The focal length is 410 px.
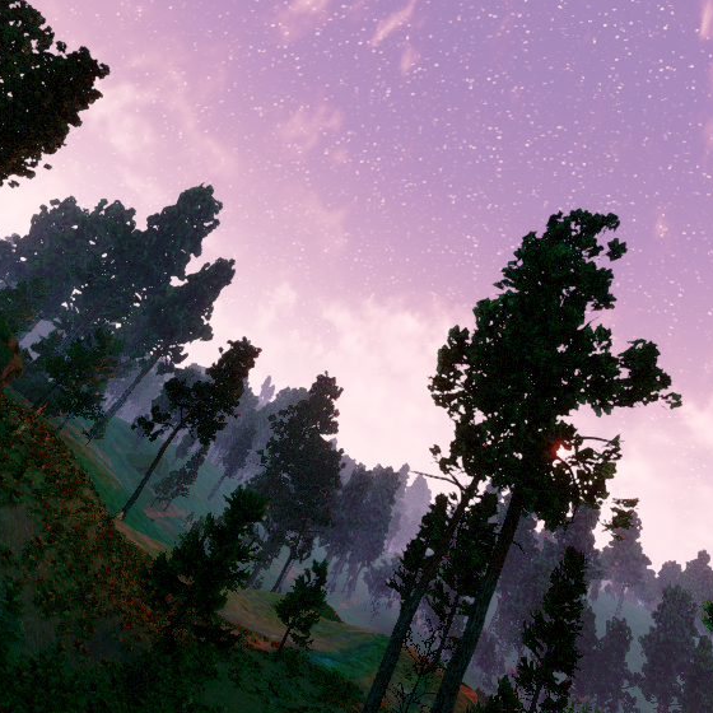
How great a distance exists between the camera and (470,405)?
3123cm

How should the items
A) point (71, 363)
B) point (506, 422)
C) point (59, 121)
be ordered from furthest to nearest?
point (71, 363) → point (59, 121) → point (506, 422)

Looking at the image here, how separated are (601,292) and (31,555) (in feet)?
126

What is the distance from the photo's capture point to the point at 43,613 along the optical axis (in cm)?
1569

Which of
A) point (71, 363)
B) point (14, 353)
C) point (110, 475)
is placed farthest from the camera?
point (110, 475)

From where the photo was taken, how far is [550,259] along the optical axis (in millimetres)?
31335

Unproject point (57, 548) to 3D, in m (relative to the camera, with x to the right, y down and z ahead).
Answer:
(-12.74, 8.15, 18.06)

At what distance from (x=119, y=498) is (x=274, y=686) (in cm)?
4263

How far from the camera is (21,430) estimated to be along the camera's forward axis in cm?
1912

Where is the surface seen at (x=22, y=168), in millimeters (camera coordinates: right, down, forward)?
(-30668, -17367, 37008)

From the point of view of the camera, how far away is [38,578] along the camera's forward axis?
16222mm

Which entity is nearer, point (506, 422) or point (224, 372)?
point (506, 422)

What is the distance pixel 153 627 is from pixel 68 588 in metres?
5.88

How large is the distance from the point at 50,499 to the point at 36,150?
31.8 metres

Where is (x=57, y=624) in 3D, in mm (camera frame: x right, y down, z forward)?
(-11309, 10134, 16183)

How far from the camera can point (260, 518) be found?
19.1 meters

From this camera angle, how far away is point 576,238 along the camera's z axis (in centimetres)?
3714

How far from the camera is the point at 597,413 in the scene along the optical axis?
2976cm

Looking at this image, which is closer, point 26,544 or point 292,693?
point 26,544

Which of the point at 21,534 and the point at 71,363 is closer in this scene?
the point at 21,534

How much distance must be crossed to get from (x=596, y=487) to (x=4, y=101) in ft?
177

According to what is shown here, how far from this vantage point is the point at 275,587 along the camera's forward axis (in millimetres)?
73502

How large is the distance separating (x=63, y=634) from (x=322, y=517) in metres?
60.2
